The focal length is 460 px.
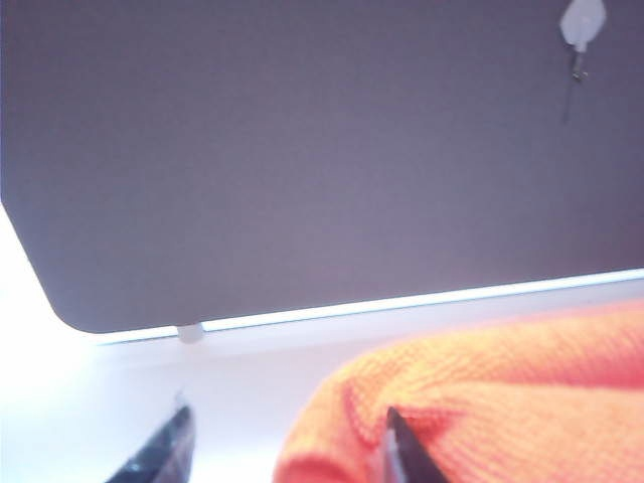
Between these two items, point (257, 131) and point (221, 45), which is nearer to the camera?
point (221, 45)

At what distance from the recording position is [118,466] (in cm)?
31.8

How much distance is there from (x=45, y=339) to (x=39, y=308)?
0.054 metres

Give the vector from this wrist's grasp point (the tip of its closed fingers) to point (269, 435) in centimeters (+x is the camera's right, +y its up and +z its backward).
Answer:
(-3.6, -10.3, -24.0)

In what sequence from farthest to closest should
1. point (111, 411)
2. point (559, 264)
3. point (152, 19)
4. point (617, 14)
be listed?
point (559, 264)
point (111, 411)
point (617, 14)
point (152, 19)

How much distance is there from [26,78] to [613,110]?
16.05 inches

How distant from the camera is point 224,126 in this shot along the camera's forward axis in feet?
1.027

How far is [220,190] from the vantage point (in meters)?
0.338

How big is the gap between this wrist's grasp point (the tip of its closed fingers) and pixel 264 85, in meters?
0.254

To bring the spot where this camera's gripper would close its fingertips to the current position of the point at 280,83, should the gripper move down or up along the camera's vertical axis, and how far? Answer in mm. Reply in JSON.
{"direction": "up", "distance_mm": 144}

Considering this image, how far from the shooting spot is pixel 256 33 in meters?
0.284

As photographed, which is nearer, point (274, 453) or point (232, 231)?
point (274, 453)

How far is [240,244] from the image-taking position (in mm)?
367

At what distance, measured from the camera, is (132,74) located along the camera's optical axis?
28.7 centimetres

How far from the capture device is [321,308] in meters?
0.423

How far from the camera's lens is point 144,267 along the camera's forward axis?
0.365m

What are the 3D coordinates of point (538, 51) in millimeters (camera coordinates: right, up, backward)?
(144, 132, -318)

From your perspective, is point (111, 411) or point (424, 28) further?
point (111, 411)

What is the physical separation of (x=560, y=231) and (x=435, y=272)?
116 mm

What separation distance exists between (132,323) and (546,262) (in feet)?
1.236

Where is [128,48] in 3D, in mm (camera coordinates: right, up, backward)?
(-123, 118, -278)

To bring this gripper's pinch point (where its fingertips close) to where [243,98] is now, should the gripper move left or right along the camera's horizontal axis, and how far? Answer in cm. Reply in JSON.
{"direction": "left", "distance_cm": 4.9}

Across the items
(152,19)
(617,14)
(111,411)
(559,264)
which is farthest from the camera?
(559,264)

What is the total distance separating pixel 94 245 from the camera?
348 millimetres

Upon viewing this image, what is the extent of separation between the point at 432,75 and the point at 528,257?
200 mm

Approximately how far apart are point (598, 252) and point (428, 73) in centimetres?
25.0

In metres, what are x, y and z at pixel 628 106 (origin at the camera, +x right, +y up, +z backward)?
(0.228, 0.104, -0.351)
